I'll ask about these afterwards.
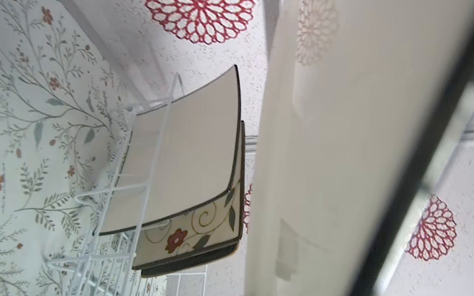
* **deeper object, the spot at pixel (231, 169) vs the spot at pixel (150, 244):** spot at pixel (150, 244)
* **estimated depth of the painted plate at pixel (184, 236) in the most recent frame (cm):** 49
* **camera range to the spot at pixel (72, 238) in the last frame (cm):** 43
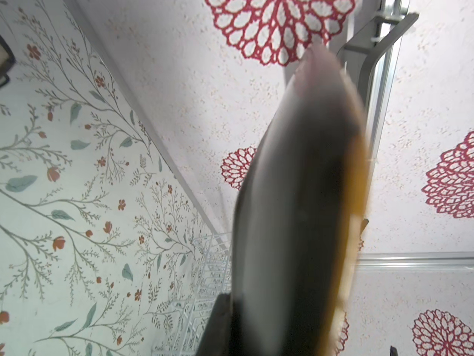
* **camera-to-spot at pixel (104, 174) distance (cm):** 38
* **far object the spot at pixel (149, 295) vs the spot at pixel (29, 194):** spot at pixel (149, 295)
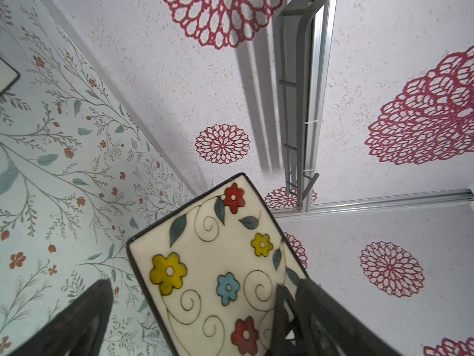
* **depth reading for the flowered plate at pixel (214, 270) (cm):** 27
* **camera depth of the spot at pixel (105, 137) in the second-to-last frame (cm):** 38
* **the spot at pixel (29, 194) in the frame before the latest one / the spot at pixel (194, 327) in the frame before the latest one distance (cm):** 47
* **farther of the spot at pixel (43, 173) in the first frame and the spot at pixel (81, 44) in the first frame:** spot at pixel (81, 44) in the first frame
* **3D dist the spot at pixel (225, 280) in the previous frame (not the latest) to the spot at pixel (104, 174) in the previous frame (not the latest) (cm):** 58
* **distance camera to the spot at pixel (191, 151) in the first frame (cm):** 42
